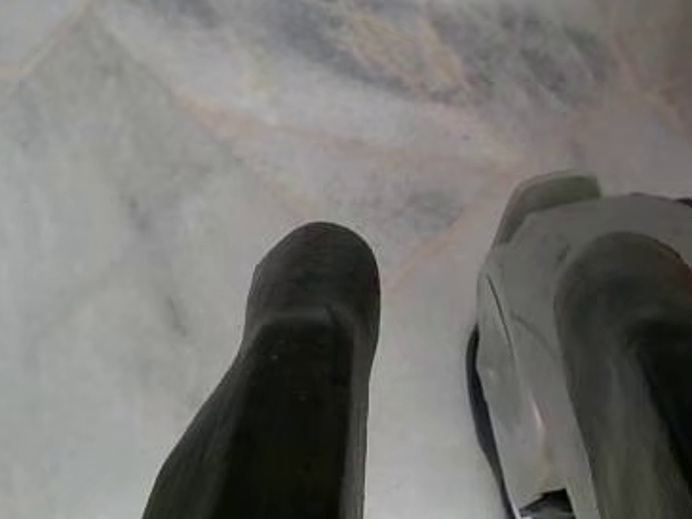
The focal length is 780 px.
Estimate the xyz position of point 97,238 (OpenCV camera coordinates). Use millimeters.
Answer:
(-184, -15, 595)

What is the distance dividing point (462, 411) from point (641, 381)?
1.634ft

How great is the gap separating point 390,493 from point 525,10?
1.196 ft

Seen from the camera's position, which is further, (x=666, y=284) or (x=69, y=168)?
(x=69, y=168)

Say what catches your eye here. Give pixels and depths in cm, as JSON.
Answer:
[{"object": "marble floor", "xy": [94, 61], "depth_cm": 58.9}]

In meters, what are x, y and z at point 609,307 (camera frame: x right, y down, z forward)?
(0.029, 0.005, 0.082)

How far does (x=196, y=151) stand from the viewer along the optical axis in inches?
22.85

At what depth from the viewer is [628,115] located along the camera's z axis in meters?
0.53

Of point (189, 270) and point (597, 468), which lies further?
point (189, 270)

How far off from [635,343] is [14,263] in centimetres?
60.0

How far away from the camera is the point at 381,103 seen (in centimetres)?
55.8

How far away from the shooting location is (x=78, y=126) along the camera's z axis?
0.59 meters

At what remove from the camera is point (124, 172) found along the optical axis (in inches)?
23.21

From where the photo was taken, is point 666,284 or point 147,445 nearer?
point 666,284

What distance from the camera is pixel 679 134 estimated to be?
527mm

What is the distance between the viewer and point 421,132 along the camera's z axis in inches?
21.82

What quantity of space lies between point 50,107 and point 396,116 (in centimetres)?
26.1

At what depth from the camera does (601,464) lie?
0.258 ft
